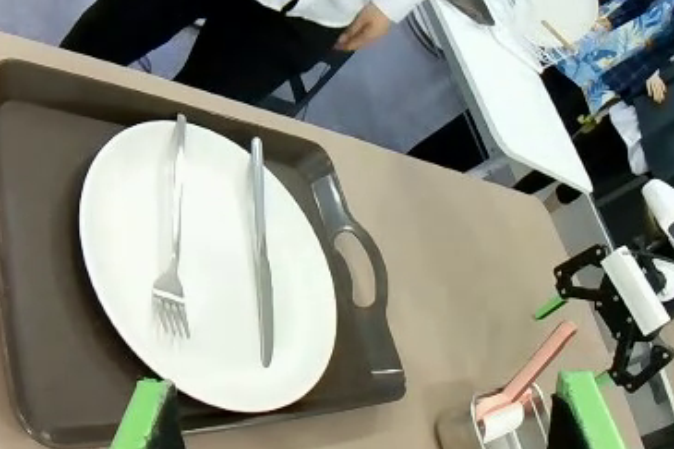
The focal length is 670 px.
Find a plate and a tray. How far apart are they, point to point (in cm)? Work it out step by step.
Plate: pixel (213, 364), depth ≈ 48.4 cm
Tray: pixel (72, 372), depth ≈ 40.4 cm
Difference in the image plane ≈ 7.9 cm
Depth difference = 48.4 - 40.4 = 8.0 cm
Total distance = sqrt(difference in the image plane^2 + depth difference^2) = sqrt(7.9^2 + 8.0^2) = 11.2 cm
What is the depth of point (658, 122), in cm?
278.0
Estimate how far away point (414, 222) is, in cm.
85.3
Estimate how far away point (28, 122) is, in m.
0.466
